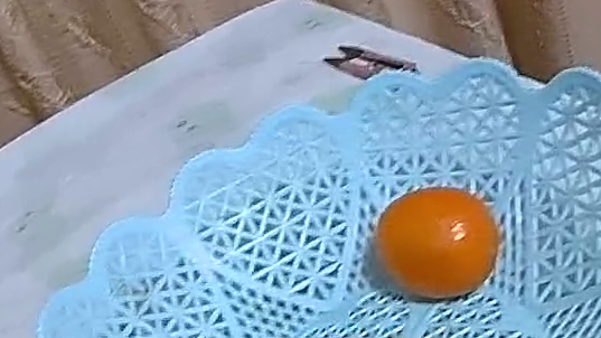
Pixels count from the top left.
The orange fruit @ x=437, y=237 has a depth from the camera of 218 mm.
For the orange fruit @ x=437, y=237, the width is 41 mm.
